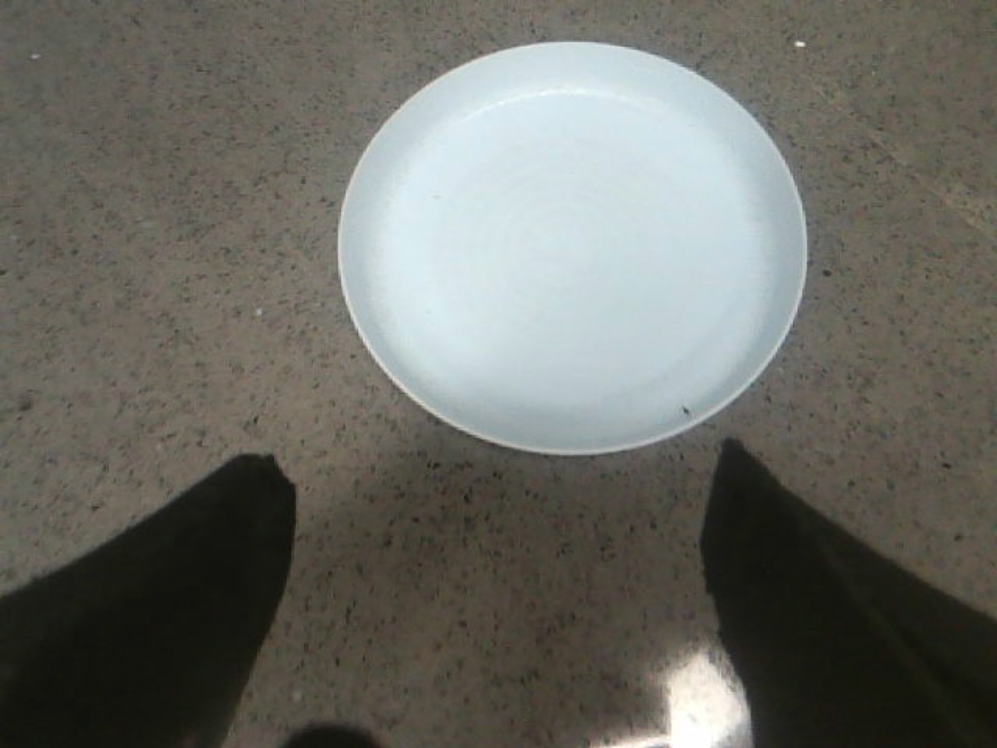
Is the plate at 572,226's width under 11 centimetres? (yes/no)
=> No
